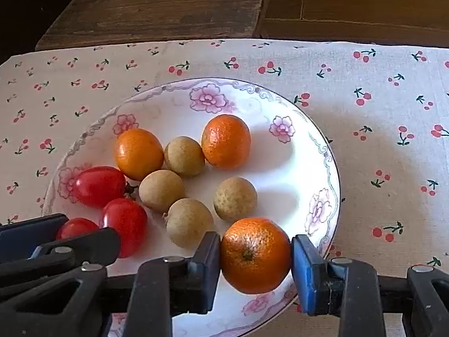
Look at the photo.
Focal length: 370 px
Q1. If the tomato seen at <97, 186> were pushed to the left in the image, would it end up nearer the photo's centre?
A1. no

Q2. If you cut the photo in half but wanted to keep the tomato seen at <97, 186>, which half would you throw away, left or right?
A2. right

